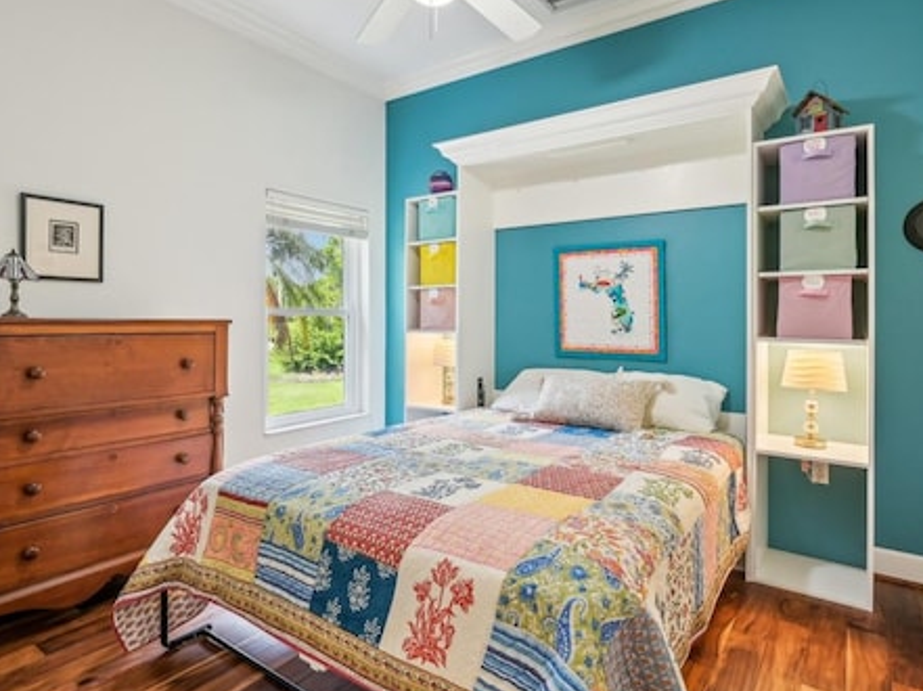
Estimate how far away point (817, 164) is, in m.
2.389
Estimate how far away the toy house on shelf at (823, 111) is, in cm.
247.1
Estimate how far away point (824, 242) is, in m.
2.385
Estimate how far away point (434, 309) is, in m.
3.748
